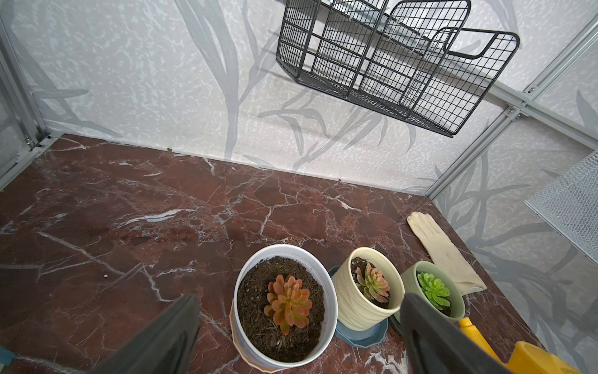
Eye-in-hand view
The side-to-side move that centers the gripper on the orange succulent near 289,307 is one centimetre left.
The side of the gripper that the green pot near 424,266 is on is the right.
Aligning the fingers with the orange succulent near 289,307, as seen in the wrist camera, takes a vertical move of fifteen centimetres down.
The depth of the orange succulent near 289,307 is twenty-six centimetres.
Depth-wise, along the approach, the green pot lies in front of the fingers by twenty-four centimetres.
